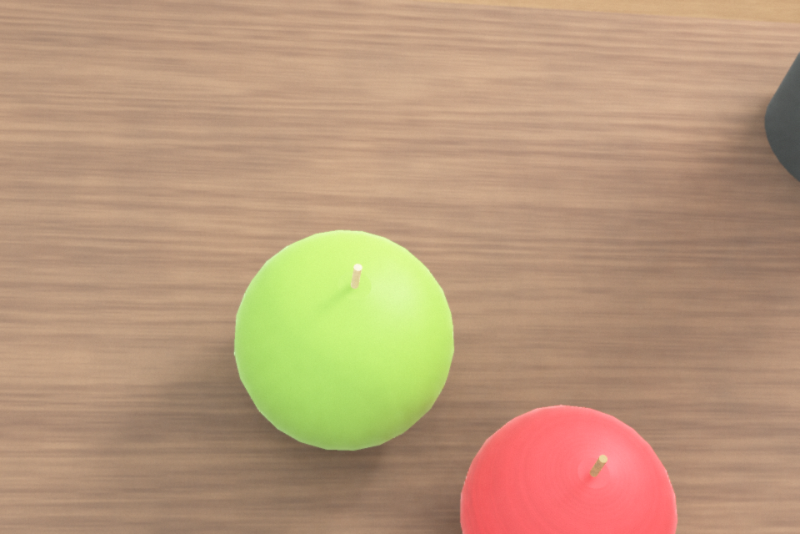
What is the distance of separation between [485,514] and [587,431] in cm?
4.0

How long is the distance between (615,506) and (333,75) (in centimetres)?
24.1

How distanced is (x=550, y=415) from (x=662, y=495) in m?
0.041

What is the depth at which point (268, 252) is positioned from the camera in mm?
445

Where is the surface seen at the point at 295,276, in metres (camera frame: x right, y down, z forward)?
(-0.033, 0.003, 0.364)

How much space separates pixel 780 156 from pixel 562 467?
0.749 feet

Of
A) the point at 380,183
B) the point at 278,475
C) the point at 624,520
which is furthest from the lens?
the point at 380,183

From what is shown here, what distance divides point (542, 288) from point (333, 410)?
12.7 centimetres

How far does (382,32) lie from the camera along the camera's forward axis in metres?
0.518

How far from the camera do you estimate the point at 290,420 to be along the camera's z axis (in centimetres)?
36.6

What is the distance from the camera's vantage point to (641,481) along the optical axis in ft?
1.131

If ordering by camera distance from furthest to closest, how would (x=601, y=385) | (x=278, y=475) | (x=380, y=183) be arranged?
(x=380, y=183)
(x=601, y=385)
(x=278, y=475)

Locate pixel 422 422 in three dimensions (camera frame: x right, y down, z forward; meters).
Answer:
(0.008, 0.056, 0.413)

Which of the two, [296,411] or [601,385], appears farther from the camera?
[601,385]

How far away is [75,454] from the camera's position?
1.277ft

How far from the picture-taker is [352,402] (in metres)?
0.357

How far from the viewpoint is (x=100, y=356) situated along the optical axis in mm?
411

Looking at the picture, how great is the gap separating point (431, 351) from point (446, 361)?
0.011 metres

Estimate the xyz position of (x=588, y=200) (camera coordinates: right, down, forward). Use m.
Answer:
(0.078, -0.028, 0.480)

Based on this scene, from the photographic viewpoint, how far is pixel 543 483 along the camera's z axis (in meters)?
0.340

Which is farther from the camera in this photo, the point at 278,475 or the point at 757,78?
the point at 757,78

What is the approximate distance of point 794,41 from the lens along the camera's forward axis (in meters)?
0.552
